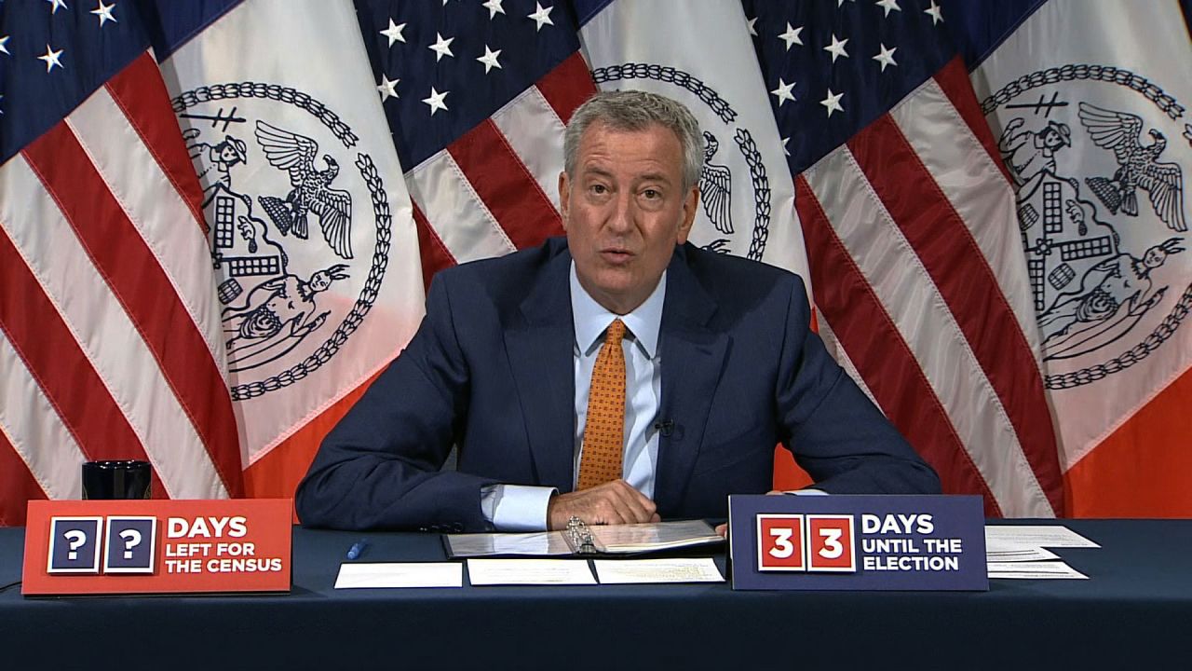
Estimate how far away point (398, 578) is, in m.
3.449
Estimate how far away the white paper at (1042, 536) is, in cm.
376.7
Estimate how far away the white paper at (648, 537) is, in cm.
366.3
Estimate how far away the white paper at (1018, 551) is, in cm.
362.9
